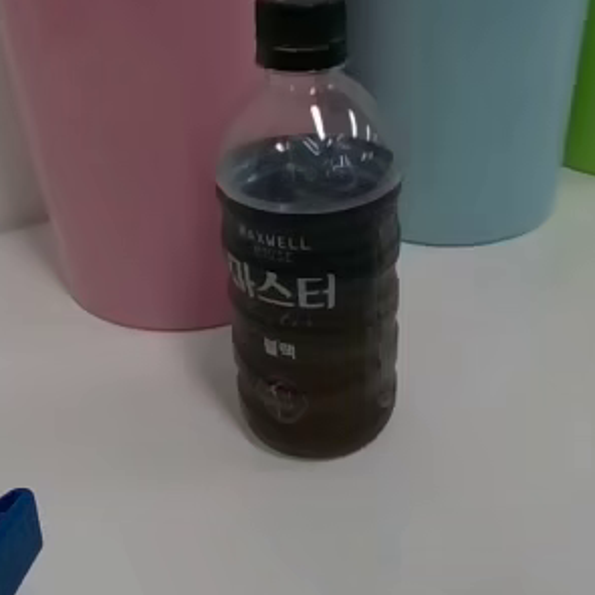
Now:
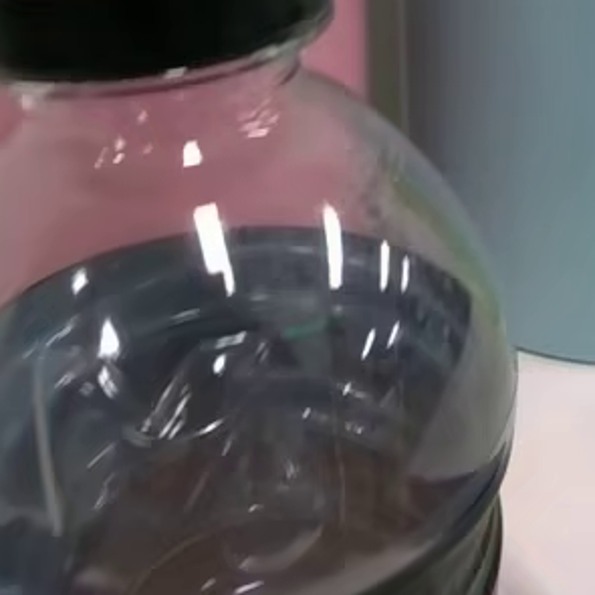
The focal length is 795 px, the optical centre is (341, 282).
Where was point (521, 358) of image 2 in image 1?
[405, 244]
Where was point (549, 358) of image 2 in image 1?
[421, 243]
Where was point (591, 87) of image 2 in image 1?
[434, 86]
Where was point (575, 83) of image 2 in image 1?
[426, 84]
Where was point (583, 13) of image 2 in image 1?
[428, 49]
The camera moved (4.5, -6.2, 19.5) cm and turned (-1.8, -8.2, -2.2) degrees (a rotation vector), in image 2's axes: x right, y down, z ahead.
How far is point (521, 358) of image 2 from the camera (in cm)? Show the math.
In image 1: (405, 244)
Lens distortion: small
With the camera's turn undone = (405, 244) rotated by (1.8, 8.2, 2.2) degrees = (524, 223)
Shift in y = 223 - 358 = -135 px
Pixels from centre = 223 - 282 = -59 px
Depth = (focal length * move down - pixels from centre * move ahead) / shift = (795 * (-6.2) - (-59) * 19.5) / (-135) = (-4929 - (-1150.5)) / (-135) = -3778.5 / (-135) = 28.0 cm
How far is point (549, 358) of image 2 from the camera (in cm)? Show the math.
In image 1: (421, 243)
Lens distortion: small
With the camera's turn undone = (421, 243) rotated by (1.8, 8.2, 2.2) degrees = (541, 222)
Shift in y = 222 - 358 = -136 px
Pixels from centre = 222 - 282 = -60 px
Depth = (focal length * move down - pixels from centre * move ahead) / shift = (795 * (-6.2) - (-60) * 19.5) / (-136) = (-4929 - (-1170)) / (-136) = -3759 / (-136) = 27.6 cm
